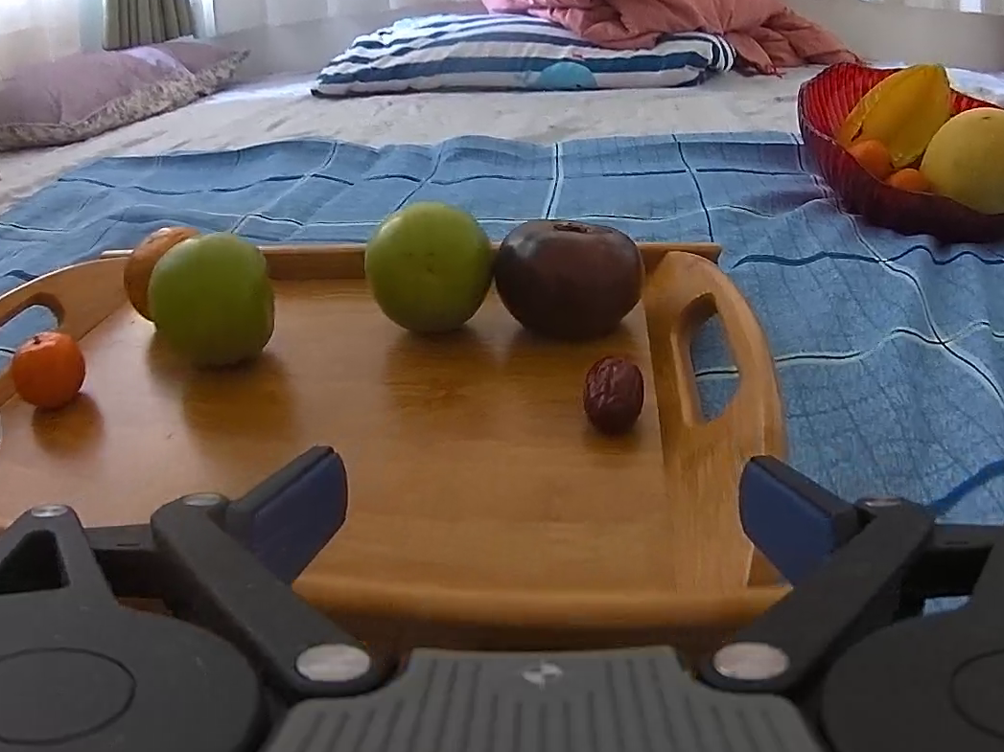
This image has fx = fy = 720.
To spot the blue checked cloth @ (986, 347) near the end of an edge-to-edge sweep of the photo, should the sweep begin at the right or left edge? left
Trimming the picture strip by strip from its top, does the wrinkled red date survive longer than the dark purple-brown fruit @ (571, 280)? yes
